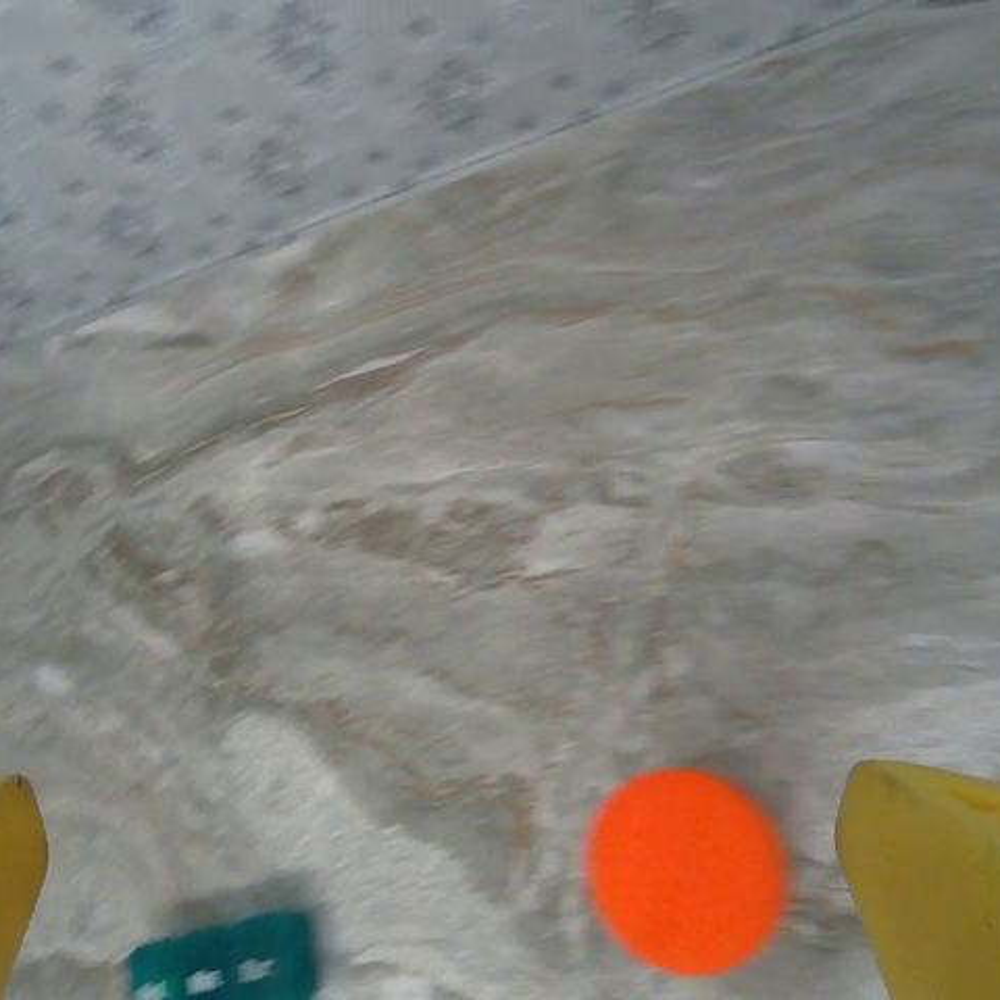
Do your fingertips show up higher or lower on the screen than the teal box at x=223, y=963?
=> Higher.
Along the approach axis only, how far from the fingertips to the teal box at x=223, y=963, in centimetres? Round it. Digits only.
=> 16
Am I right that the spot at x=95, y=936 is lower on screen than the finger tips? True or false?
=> True.
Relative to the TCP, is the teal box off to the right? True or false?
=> False.
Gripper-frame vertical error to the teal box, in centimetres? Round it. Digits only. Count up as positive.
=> -25
